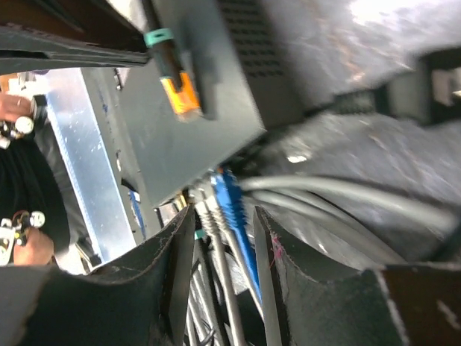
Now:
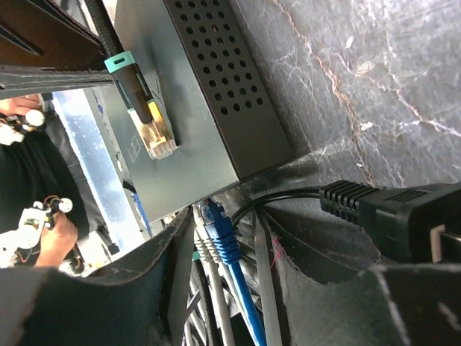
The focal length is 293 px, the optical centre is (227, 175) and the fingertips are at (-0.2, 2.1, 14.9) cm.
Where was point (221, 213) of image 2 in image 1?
[233, 182]
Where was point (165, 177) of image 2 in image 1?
[180, 150]
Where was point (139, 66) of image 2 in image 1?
[175, 43]
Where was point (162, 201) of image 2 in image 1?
[173, 176]
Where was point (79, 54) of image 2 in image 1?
[117, 35]
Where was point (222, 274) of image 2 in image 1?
[228, 243]
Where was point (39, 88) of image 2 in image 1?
[79, 62]
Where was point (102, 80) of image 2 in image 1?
[134, 62]
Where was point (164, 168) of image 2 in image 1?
[181, 141]
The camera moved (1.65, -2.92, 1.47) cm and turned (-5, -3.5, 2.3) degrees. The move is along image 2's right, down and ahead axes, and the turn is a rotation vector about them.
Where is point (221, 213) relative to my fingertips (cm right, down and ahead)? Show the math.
In image 1: (233, 182)
Lens distortion: small
Without the rotation = (233, 182) rotated by (5, 3.5, -2.3) degrees = (251, 156)
Shift in y = 156 - 213 = -57 px
Pixels from centre = 156 - 175 = -19 px
Depth = (focal length * move down - pixels from centre * move ahead) / shift = (293 * (-2.92) - (-19) * 1.47) / (-57) = (-855.56 - (-27.93)) / (-57) = -827.63 / (-57) = 14.5 cm
Right of the camera = (x - centre x) * depth / focal length = (221 - 227) * 14.5 / 293 = -0.3 cm
Down from the camera = (y - centre y) * depth / focal length = (213 - 175) * 14.5 / 293 = 1.9 cm
From the fingertips = (right, down, depth) - fingertips = (-0.3, 1.9, 14.5) - (-0.2, 2.1, 14.9) = (-0.1, -0.2, -0.4) cm
Between the fingers? yes
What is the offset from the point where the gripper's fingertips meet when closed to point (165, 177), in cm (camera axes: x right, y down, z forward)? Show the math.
In image 1: (180, 150)
Lens distortion: small
Without the rotation = (180, 150) rotated by (5, 3.5, -2.3) degrees = (196, 126)
Shift in y = 126 - 177 = -51 px
Pixels from centre = 126 - 175 = -49 px
Depth = (focal length * move down - pixels from centre * move ahead) / shift = (293 * (-2.92) - (-49) * 1.47) / (-51) = (-855.56 - (-72.03)) / (-51) = -783.53 / (-51) = 15.4 cm
Right of the camera = (x - centre x) * depth / focal length = (165 - 227) * 15.4 / 293 = -3.3 cm
Down from the camera = (y - centre y) * depth / focal length = (177 - 175) * 15.4 / 293 = 0.1 cm
From the fingertips = (right, down, depth) - fingertips = (-3.3, 0.1, 15.4) - (-0.2, 2.1, 14.9) = (-3.1, -2.0, 0.5) cm
Between the fingers? no
